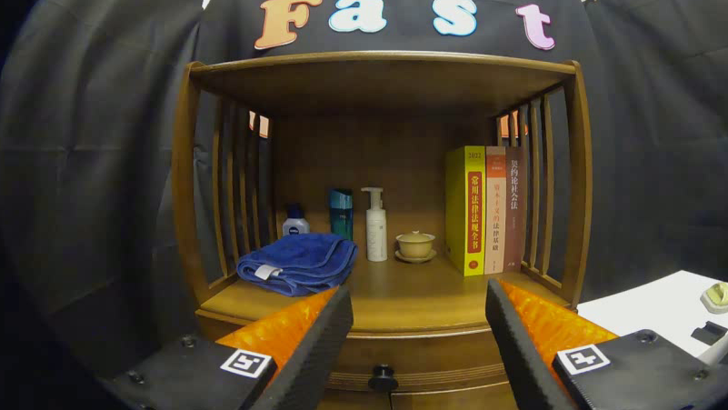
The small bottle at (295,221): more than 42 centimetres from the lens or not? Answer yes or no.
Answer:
Yes.
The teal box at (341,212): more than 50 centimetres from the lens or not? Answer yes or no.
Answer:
Yes.
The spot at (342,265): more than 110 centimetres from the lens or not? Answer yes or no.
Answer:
No.
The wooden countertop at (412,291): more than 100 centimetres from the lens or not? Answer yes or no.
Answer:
No.
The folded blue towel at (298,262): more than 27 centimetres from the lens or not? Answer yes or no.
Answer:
Yes.
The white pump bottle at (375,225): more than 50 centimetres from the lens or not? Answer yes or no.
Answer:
Yes.
